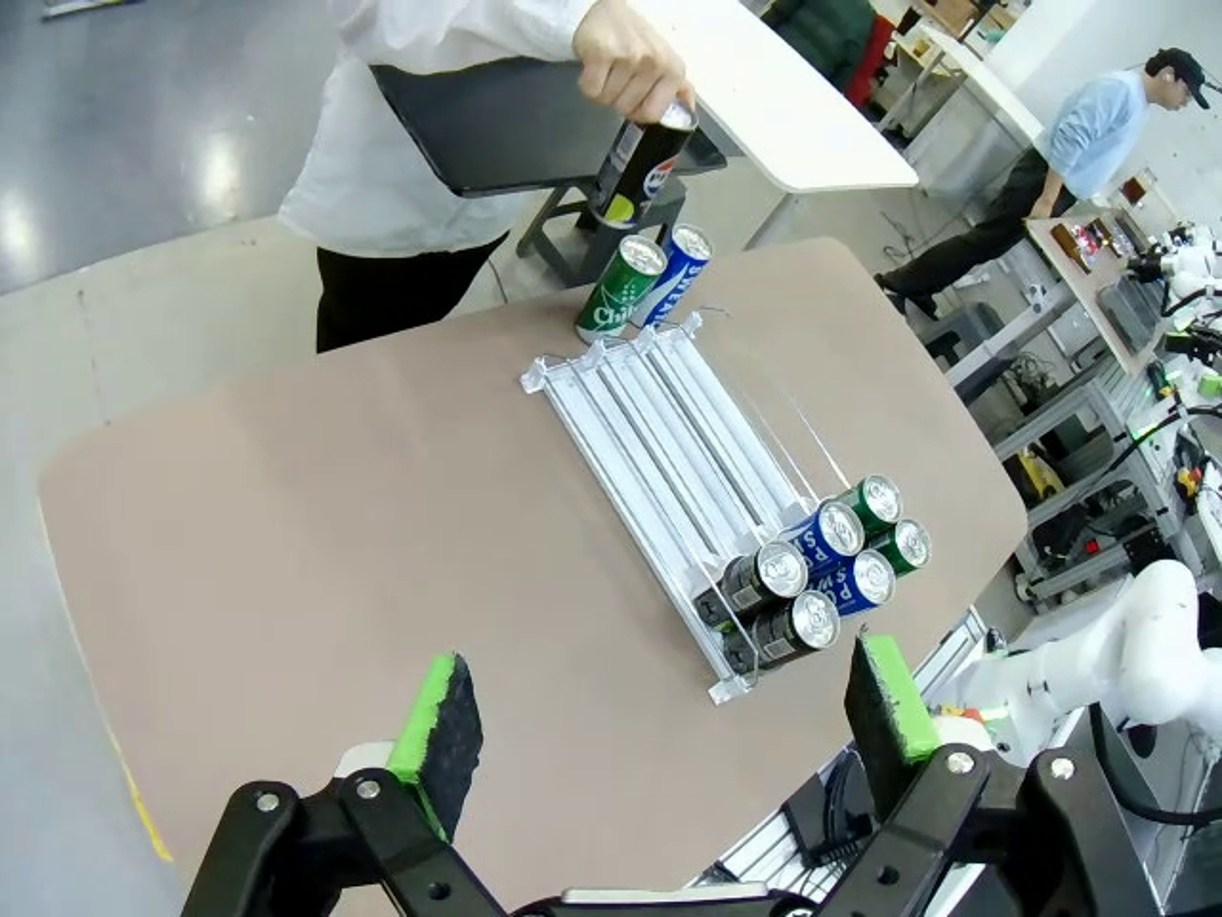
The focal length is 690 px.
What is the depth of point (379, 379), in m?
0.637
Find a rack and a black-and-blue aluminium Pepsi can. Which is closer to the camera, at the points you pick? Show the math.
Rack: at (690, 469), depth ≈ 73.5 cm
Black-and-blue aluminium Pepsi can: at (829, 535), depth ≈ 59.2 cm
Depths: 59.2 < 73.5
Closer: black-and-blue aluminium Pepsi can
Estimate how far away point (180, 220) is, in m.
1.564
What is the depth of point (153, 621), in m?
0.458
